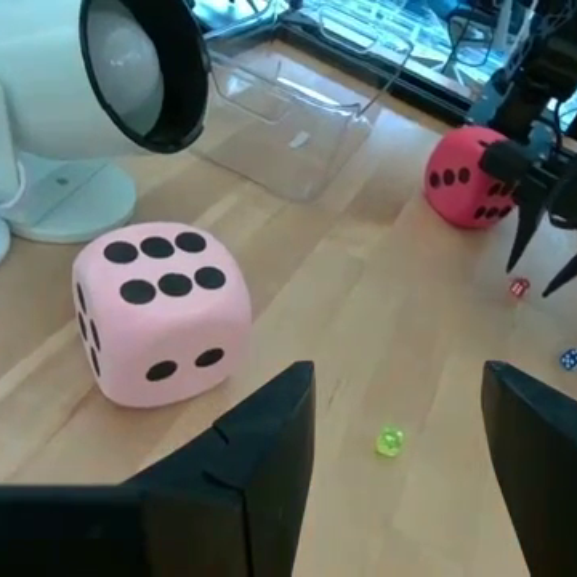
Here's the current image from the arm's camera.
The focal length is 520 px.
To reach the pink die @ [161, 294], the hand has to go left.
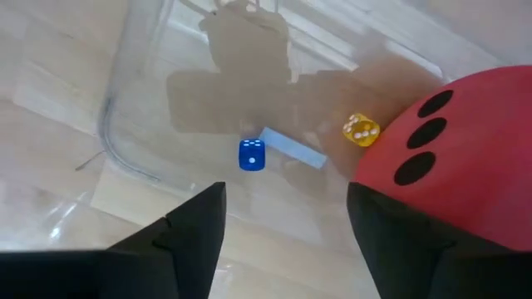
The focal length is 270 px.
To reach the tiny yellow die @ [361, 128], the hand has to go right.
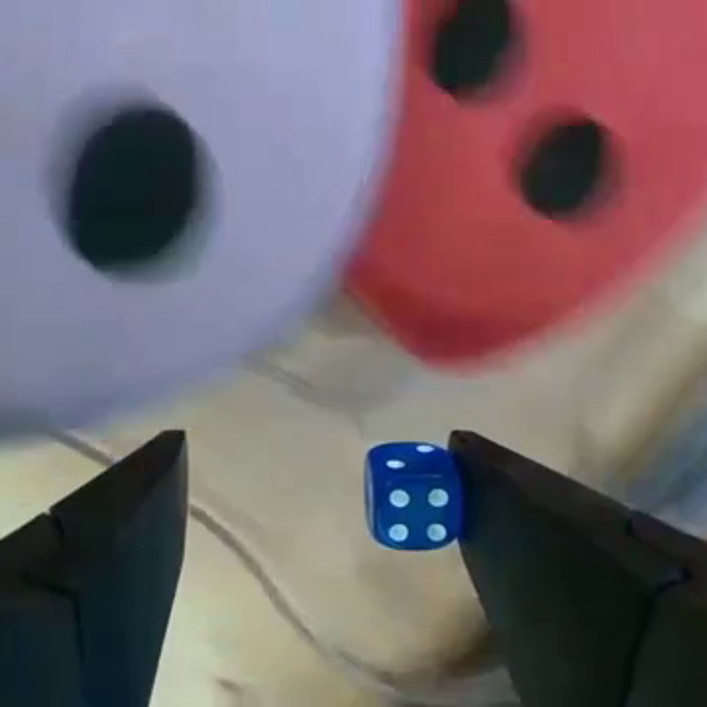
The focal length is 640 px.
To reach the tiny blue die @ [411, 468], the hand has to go right.
